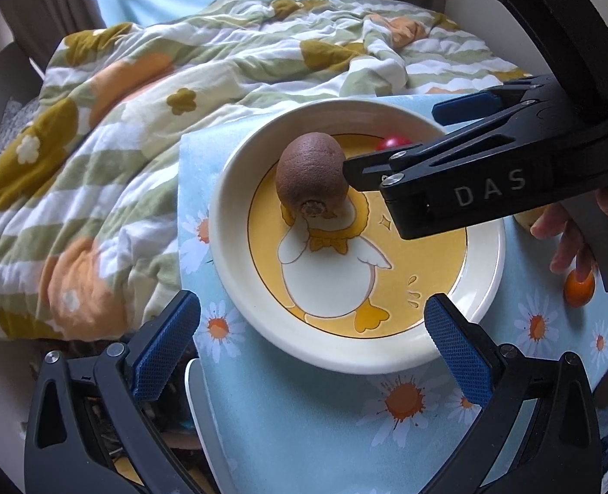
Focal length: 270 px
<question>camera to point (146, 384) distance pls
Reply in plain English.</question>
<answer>Point (146, 384) has a depth from the camera of 2.6 inches.</answer>
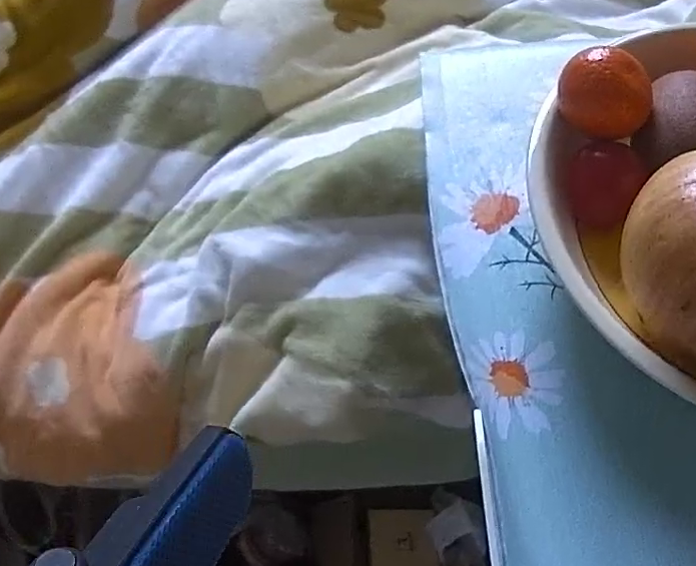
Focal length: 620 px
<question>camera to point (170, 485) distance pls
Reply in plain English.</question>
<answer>Point (170, 485) has a depth from the camera of 3.9 inches.</answer>
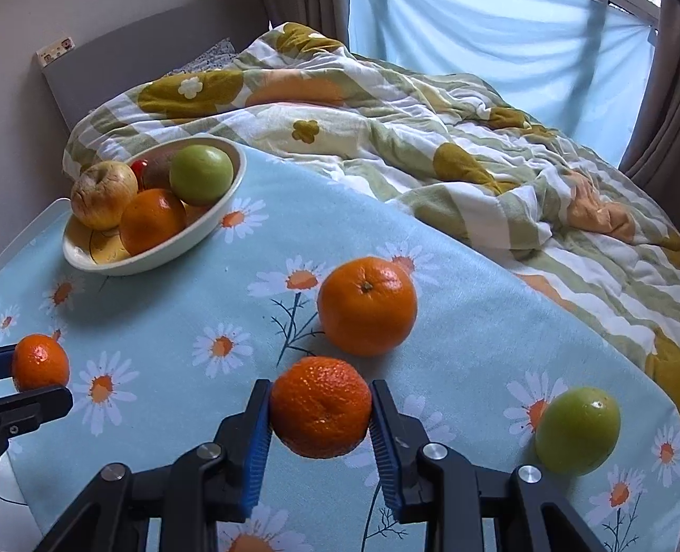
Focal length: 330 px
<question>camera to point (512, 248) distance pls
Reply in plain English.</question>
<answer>Point (512, 248) has a depth from the camera of 19.0 inches.</answer>
